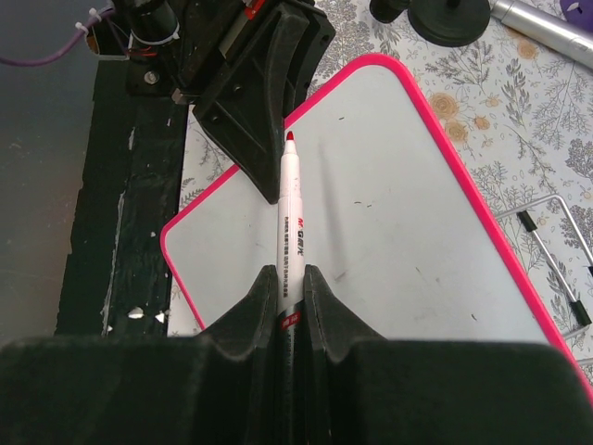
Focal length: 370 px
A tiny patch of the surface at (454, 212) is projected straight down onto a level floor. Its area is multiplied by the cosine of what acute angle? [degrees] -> about 48°
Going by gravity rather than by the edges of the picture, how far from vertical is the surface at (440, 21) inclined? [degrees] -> about 87°
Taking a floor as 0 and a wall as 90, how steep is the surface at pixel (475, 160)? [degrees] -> about 0°
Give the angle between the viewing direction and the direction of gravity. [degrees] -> about 17°
